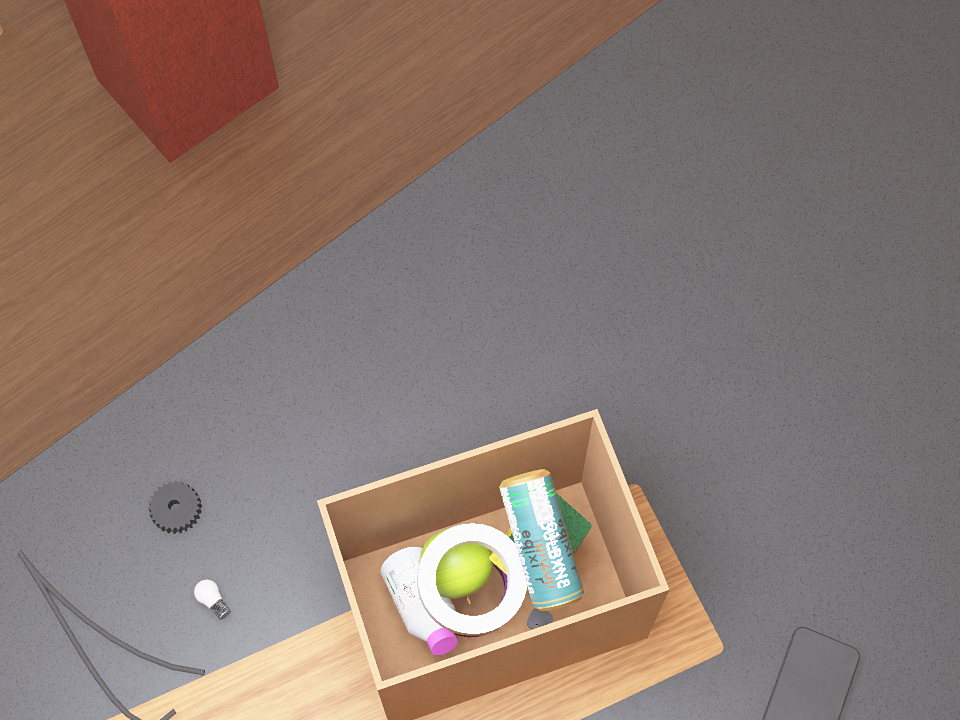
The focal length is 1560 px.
Query: Can you tell if the gear at (178, 516) is more than 3m away from the camera? Yes or no?
Result: No.
Query: checking depth order, the surface at (576, 505) or the can at (541, 540) nearer the camera?
Result: The can at (541, 540).
Query: From where the camera sits, does the surface at (503, 58) lie nearer than the surface at (630, 391)? Yes or no?
Result: No.
Query: Determine whether the bottle at (410, 602) is located at a distance greater than 4m from the camera. Yes or no?
Result: No.
